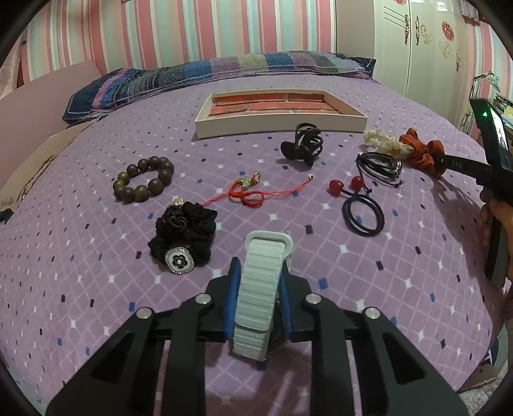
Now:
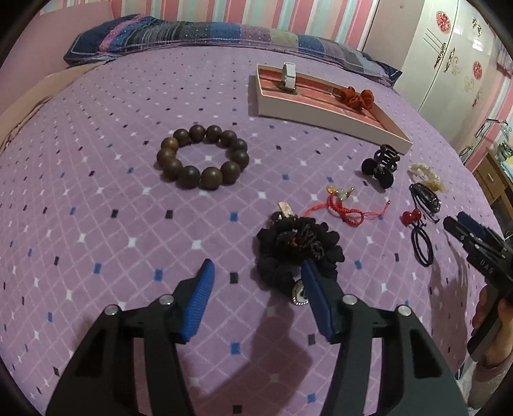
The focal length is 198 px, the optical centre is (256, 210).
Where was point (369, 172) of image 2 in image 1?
[293, 157]
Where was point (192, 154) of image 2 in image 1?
[139, 180]
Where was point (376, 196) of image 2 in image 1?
[296, 176]
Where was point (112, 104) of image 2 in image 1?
[98, 155]
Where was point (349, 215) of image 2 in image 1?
[248, 197]
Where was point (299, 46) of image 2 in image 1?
[269, 65]
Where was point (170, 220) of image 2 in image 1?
[113, 224]
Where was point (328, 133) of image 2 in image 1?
[263, 135]
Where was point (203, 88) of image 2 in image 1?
[164, 128]
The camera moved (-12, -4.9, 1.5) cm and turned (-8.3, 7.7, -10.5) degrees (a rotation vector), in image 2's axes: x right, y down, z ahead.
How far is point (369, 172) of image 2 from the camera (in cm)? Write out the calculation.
In image 1: (293, 157)
Lens distortion: too large to triangulate
Depth by eye ≈ 22.7 cm
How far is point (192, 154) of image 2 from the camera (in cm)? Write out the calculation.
In image 1: (139, 180)
Lens distortion: too large to triangulate
Depth by eye ≈ 20.0 cm
